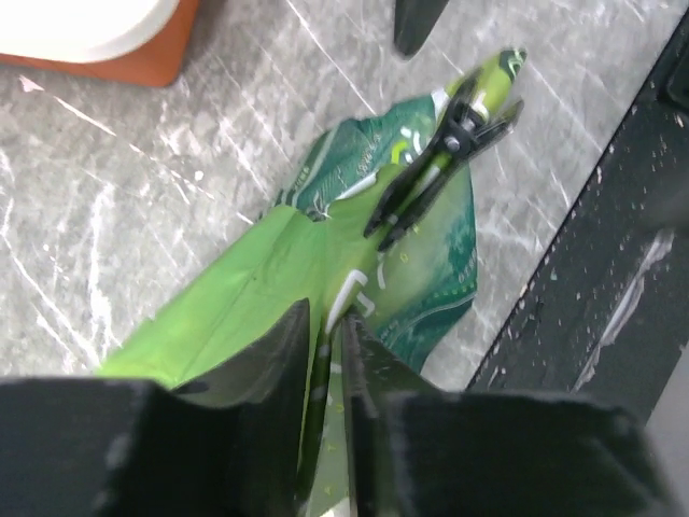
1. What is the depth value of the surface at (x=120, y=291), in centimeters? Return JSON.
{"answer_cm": 31.3}
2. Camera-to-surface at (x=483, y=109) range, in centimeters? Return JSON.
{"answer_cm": 15.8}
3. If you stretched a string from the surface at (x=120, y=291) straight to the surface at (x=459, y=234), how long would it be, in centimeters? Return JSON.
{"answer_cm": 25.5}
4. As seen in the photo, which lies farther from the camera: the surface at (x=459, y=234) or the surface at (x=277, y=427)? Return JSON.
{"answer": "surface at (x=459, y=234)"}
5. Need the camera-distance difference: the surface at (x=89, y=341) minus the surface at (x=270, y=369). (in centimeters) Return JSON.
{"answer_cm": 22.2}
